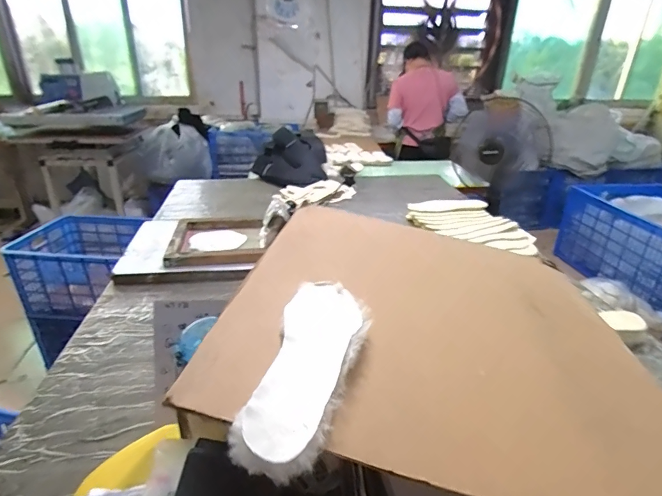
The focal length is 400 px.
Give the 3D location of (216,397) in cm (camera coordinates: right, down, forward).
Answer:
(-10.1, 13.1, 34.9)

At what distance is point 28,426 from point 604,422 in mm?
801

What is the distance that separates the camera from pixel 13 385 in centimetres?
169.2

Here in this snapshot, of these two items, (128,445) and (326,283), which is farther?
(128,445)

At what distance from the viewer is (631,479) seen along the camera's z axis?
14.20 inches

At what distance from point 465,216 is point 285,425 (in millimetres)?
1157

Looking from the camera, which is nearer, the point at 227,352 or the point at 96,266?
the point at 227,352

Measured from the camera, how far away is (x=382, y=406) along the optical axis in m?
0.379

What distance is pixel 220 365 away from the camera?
14.97 inches

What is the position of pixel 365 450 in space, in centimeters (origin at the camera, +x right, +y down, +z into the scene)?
(2.9, 16.9, 33.3)

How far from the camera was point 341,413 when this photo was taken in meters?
0.357

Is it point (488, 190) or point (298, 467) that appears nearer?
point (298, 467)

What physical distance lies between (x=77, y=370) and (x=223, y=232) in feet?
1.936

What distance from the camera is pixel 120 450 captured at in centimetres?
59.7

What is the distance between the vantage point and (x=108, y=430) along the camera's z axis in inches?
24.90

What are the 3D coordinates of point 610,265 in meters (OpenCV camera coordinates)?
(1.641, 0.103, 2.332)

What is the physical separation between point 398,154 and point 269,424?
2.471 meters

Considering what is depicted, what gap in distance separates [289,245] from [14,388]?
1.774 meters

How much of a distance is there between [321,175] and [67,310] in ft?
3.962

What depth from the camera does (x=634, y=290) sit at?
2.202m

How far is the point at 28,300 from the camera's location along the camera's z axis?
62.25 inches

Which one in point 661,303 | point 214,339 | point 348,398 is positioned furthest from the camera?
point 661,303

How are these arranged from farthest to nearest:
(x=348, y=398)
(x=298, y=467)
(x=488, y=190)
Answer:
1. (x=488, y=190)
2. (x=348, y=398)
3. (x=298, y=467)
